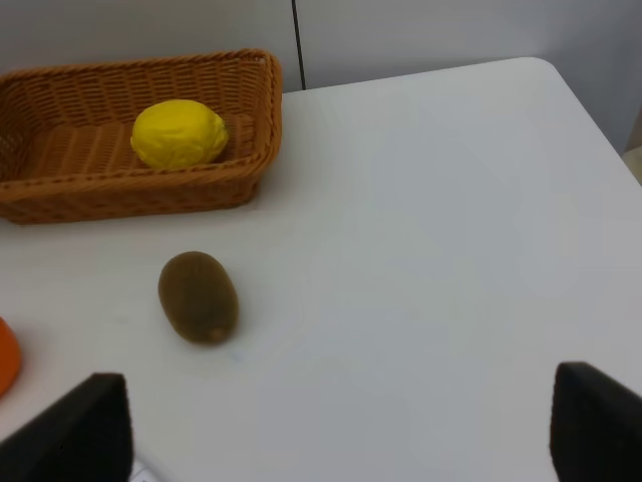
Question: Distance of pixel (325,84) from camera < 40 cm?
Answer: no

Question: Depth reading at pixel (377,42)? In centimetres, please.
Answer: about 70.1 cm

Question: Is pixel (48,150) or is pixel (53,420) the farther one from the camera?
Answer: pixel (48,150)

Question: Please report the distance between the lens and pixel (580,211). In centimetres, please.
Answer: about 52.3 cm

